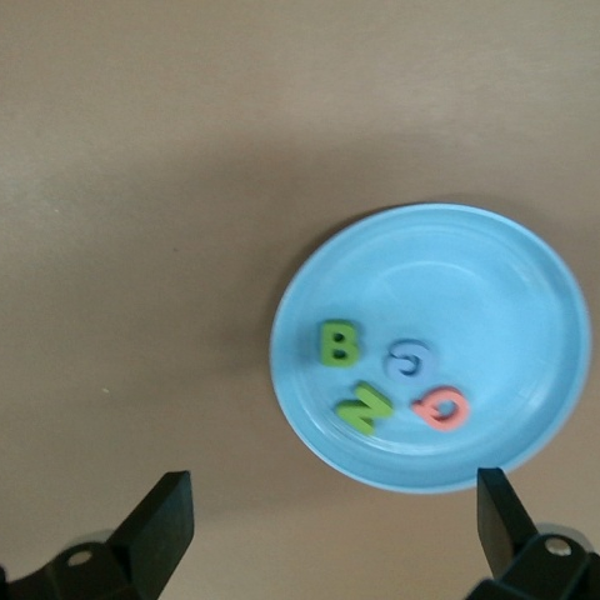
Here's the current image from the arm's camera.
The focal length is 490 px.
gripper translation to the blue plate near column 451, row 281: right 7 cm, then up 6 cm, then forward 15 cm
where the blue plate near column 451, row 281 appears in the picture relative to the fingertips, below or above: above
